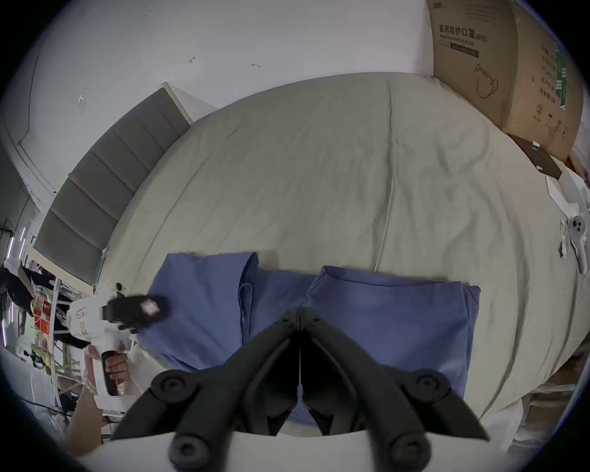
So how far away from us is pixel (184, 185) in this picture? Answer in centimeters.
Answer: 44.3 centimeters
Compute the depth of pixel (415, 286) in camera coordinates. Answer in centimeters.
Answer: 16.4 centimeters
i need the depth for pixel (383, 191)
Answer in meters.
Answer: 0.241 meters
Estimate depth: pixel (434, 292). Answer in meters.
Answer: 0.153 meters
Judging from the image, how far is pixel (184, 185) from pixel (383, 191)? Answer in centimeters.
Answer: 49.1 centimeters
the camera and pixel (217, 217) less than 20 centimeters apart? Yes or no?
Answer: no
